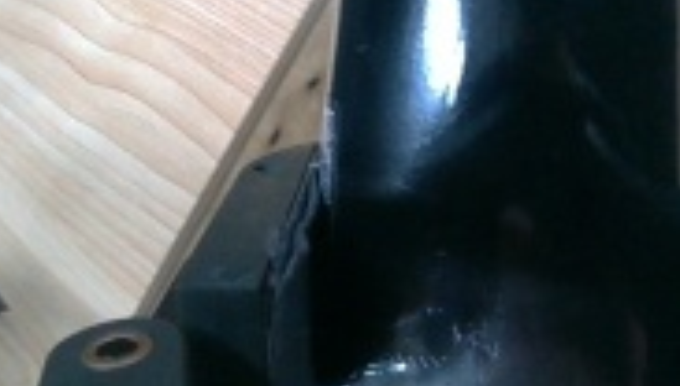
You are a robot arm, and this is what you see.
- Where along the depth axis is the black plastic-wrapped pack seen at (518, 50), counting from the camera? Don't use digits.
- Seven centimetres.
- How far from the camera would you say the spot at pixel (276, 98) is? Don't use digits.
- Nineteen centimetres.
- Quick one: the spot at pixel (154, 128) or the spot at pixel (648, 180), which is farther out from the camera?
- The spot at pixel (154, 128).
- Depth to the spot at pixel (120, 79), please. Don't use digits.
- Thirty-two centimetres.
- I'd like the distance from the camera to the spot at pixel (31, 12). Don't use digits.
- Thirty-four centimetres.
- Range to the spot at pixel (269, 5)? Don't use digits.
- Twenty-eight centimetres.
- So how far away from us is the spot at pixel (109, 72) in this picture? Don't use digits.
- Thirty-two centimetres.
